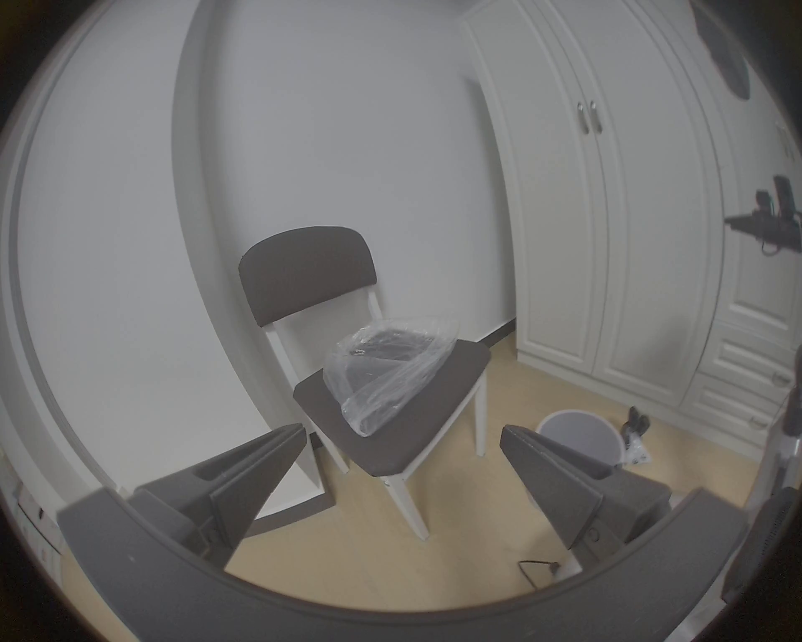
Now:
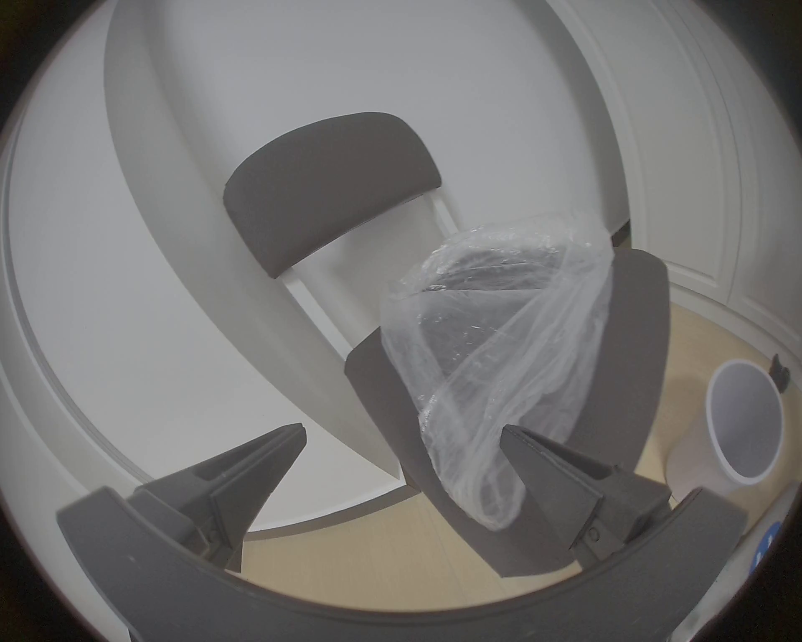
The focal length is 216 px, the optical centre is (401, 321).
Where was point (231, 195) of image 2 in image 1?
[243, 265]
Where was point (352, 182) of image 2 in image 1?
[320, 276]
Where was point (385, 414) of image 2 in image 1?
[322, 416]
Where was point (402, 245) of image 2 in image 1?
[342, 315]
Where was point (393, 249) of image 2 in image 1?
[335, 317]
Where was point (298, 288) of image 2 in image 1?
[273, 337]
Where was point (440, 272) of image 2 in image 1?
[363, 342]
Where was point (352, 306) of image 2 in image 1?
[298, 352]
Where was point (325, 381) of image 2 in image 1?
[273, 404]
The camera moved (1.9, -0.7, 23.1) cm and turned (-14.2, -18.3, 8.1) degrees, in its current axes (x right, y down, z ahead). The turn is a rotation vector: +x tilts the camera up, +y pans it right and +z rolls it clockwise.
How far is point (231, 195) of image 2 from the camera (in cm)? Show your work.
In image 1: (243, 265)
Lens distortion: too large to triangulate
Depth by eye ≈ 24.0 cm
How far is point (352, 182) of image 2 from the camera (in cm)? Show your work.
In image 1: (320, 276)
Lens distortion: too large to triangulate
Depth by eye ≈ 31.5 cm
